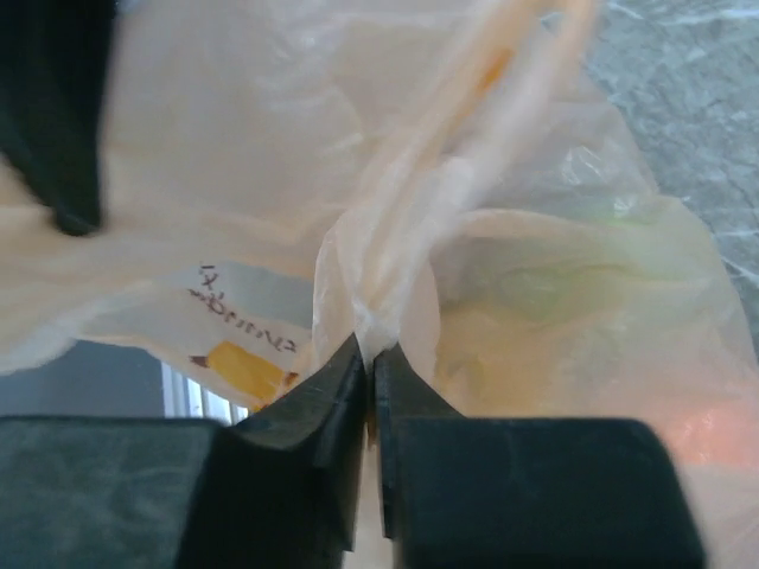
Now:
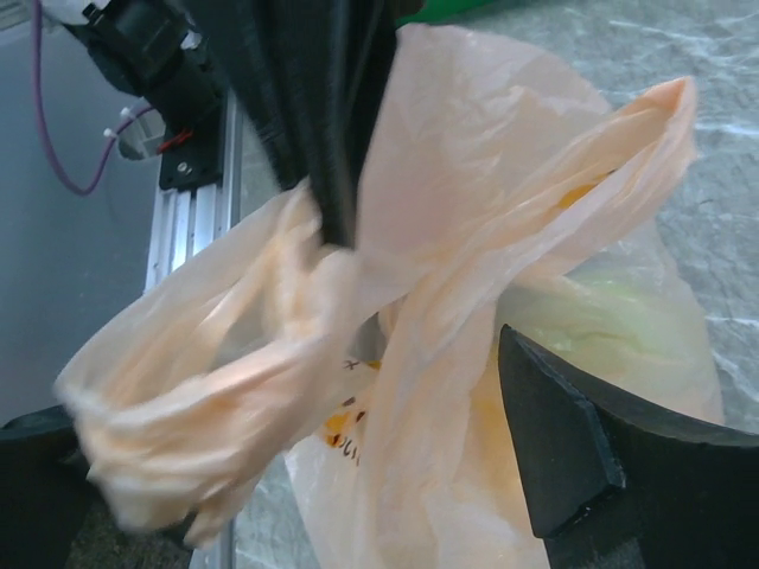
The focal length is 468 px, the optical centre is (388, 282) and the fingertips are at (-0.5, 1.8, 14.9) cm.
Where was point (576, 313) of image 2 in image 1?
[563, 251]
